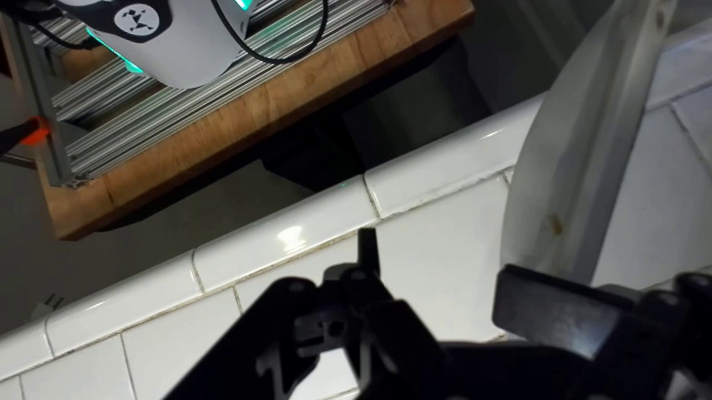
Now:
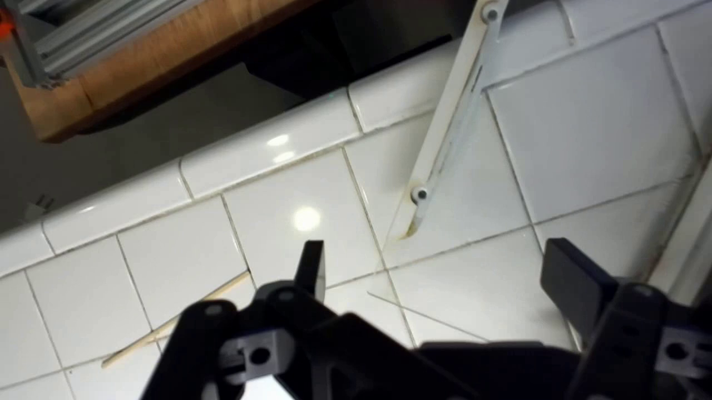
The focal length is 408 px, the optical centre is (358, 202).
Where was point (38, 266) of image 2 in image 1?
[34, 371]
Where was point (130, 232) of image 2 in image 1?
[136, 330]
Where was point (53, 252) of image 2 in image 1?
[52, 354]
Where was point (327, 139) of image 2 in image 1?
[344, 226]
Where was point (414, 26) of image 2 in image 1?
[421, 124]
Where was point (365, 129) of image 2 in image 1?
[382, 214]
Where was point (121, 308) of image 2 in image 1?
out of view
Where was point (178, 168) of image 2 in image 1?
[191, 260]
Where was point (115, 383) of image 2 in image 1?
out of view
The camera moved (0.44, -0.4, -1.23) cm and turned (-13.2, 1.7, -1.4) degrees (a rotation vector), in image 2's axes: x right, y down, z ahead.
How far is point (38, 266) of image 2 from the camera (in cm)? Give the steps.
In image 1: (34, 371)
Lens distortion: small
Without the rotation = (34, 371) rotated by (13.2, -1.7, 1.4) degrees = (32, 264)
Disparity in x = 32 - 38 = -6 px, too small to triangulate
Depth ≈ 38.9 cm
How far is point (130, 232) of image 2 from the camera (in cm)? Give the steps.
In image 1: (136, 330)
Lens distortion: small
Without the rotation = (136, 330) rotated by (13.2, -1.7, 1.4) degrees = (128, 228)
Disparity in y = 228 - 232 = -4 px, too small to triangulate
Depth ≈ 36.4 cm
